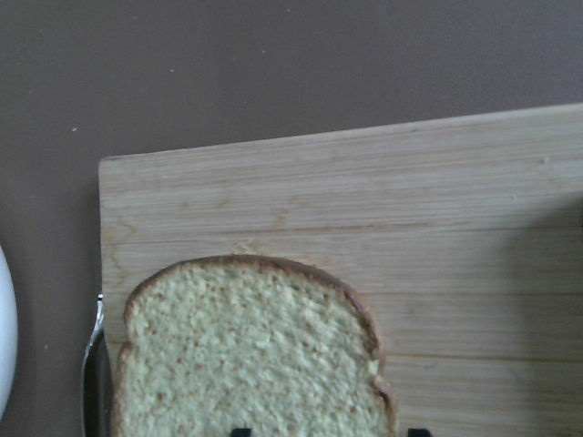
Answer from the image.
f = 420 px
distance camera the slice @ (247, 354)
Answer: 15.3 cm
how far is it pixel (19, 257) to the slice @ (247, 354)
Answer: 16.0 cm
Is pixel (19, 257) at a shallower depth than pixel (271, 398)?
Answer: No
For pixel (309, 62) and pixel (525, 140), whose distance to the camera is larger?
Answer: Pixel (309, 62)
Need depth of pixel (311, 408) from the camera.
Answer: 14.7 cm
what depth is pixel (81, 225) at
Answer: 22.2 cm
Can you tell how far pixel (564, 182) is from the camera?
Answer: 14.4 cm
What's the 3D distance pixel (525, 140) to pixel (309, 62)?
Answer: 9.5 cm
